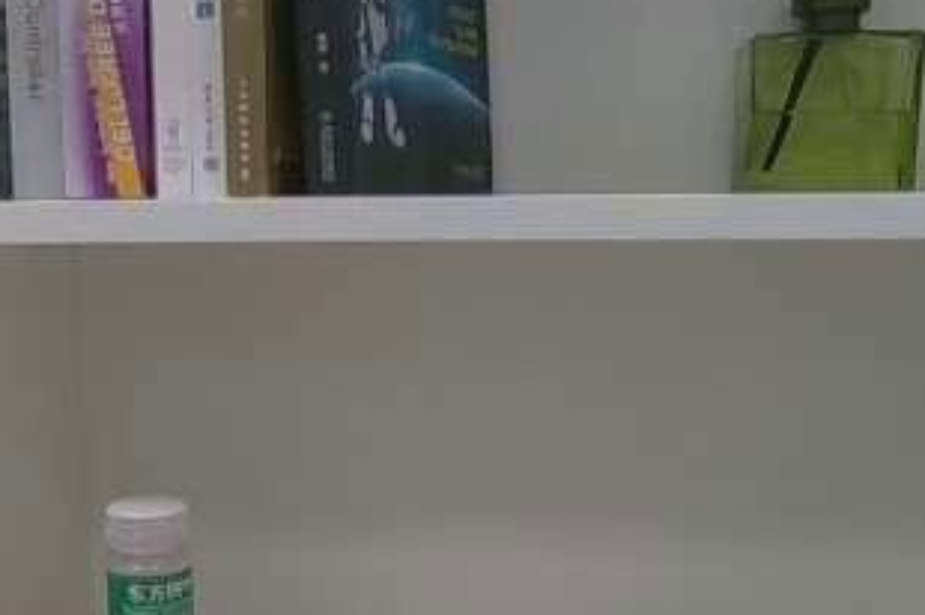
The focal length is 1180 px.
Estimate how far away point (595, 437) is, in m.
0.727
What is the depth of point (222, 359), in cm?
74.6
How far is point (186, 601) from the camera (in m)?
0.549
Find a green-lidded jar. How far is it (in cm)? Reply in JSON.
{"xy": [833, 88], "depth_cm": 63.9}
